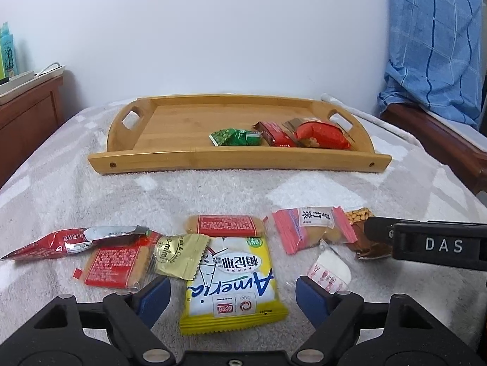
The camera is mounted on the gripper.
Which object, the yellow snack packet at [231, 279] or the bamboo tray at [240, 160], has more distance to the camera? The bamboo tray
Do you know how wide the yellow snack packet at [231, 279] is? 2.5 inches
